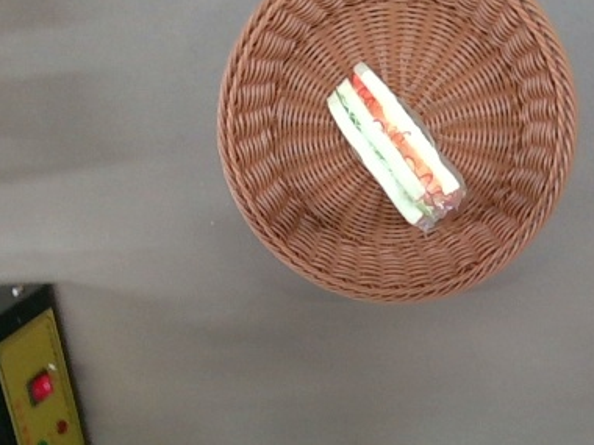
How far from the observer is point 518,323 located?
1.888ft

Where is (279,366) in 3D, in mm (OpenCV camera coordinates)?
(-18, 149, 626)

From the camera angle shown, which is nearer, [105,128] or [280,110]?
[280,110]

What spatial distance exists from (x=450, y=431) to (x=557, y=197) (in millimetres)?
279

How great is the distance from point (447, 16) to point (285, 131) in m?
0.172

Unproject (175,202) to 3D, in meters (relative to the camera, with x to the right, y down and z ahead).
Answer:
(-0.113, -0.018, 0.599)

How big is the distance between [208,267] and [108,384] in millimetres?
177

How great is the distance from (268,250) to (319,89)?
16.1cm

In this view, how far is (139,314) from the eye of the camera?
0.635 metres

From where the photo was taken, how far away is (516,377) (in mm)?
589

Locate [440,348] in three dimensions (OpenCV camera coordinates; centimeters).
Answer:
(14.5, 12.8, 59.5)

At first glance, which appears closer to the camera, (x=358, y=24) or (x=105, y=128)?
(x=358, y=24)

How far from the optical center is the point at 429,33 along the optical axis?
0.519 m

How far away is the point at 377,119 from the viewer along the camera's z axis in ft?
1.580

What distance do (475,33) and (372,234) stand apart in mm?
199

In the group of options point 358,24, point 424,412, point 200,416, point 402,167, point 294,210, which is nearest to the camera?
point 402,167

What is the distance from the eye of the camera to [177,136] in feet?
1.916

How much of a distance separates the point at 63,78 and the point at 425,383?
17.73 inches

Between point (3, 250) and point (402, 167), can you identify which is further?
point (3, 250)

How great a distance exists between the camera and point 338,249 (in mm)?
565

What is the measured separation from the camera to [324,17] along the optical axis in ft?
1.736

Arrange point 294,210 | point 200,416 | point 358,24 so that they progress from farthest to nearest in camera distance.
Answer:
point 200,416
point 294,210
point 358,24

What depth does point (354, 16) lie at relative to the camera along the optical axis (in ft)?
1.729
